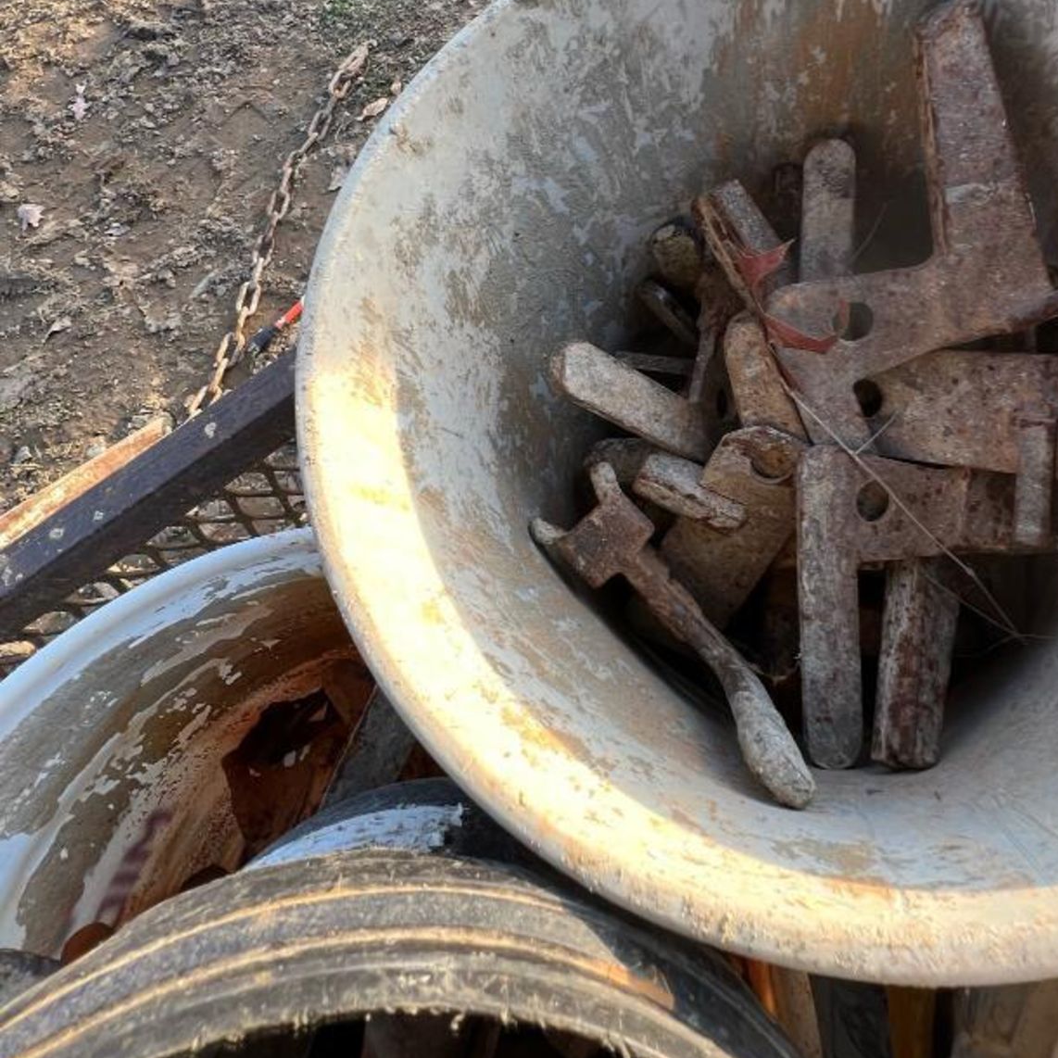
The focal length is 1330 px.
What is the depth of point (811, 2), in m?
0.530
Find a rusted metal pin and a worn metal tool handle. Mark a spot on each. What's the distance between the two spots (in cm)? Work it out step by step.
Rusted metal pin: at (686, 622), depth: about 51.6 cm
Worn metal tool handle: at (737, 689), depth: about 48.7 cm
Difference in the image plane: about 2.6 cm
Depth difference = 51.6 - 48.7 = 2.9 cm
Total distance = sqrt(difference in the image plane^2 + depth difference^2) = sqrt(2.6^2 + 2.9^2) = 3.9 cm
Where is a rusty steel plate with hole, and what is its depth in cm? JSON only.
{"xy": [962, 230], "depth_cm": 50.3}
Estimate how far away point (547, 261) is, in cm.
53.6
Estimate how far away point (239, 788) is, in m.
0.598
